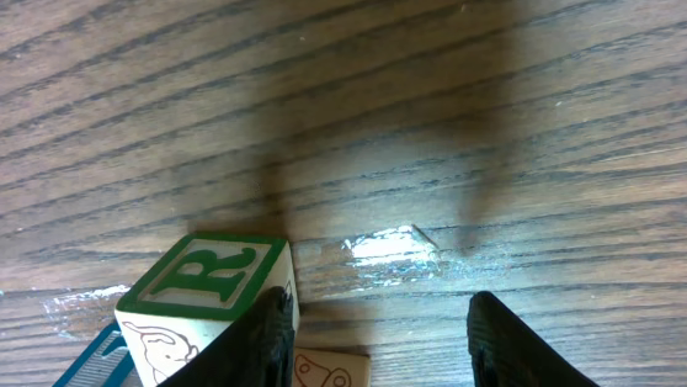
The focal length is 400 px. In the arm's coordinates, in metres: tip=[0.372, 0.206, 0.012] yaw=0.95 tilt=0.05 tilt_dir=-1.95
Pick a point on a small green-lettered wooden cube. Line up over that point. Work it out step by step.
Small green-lettered wooden cube: pixel (198, 289)
Where the gripper would land: (393, 263)
Gap right in the image ≈ -0.044 m
Gap up in the image ≈ 0.007 m (measured in the arm's xy plane; from this camera angle, the point appears below the landing spot)
Image right, in the arm's axes = (cos(yaw), sin(yaw)) = (cos(0.95), sin(0.95)) = (0.582, 0.813)
Image up, in the arm's axes = (-sin(yaw), cos(yaw)) = (-0.813, 0.582)
Move = gap right · image right + gap up · image up = -0.044 · (0.582, 0.813) + 0.007 · (-0.813, 0.582) = (-0.031, -0.032) m
Target = tip + move = (0.372, 0.206) + (-0.031, -0.032) = (0.341, 0.174) m
Length of the move = √((-0.031)² + (-0.032)²) = 0.045 m
Lined up before the move (within 0.02 m)? 0.045 ≥ 0.02, so no
